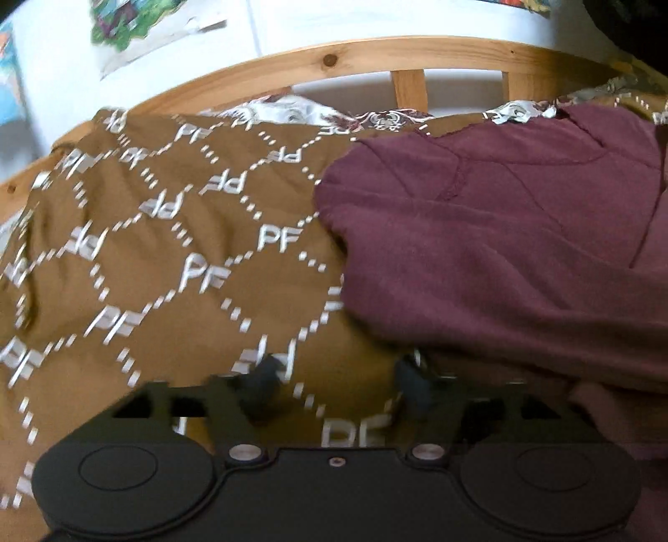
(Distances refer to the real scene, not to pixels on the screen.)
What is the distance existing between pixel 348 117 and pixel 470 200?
23.5 centimetres

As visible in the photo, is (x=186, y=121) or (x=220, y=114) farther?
(x=220, y=114)

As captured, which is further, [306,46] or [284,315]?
[306,46]

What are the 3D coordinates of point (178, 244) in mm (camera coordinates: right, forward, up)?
(-113, 199, 31)

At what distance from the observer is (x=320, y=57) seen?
0.338 meters

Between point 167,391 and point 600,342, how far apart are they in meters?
0.193

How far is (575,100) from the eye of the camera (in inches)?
12.05

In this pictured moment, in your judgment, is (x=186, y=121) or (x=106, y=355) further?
(x=186, y=121)

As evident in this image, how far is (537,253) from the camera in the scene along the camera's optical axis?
0.585 ft

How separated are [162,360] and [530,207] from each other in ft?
0.900

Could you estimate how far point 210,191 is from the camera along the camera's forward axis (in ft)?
0.783

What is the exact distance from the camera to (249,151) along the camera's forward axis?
10.86 inches

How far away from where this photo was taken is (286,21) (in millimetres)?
344

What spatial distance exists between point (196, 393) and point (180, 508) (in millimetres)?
48

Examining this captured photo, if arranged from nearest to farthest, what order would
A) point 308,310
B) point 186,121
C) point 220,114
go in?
1. point 308,310
2. point 186,121
3. point 220,114

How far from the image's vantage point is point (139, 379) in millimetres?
136

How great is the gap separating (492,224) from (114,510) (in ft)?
0.766

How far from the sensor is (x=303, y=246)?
0.236 m

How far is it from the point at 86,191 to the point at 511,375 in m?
0.310

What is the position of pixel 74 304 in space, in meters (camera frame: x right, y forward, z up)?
(-0.169, 0.147, -0.010)

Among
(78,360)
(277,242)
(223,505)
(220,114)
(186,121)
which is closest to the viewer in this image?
(223,505)

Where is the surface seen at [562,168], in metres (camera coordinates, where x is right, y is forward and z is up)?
(0.212, 0.222, 0.113)

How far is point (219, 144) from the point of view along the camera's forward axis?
0.266 meters
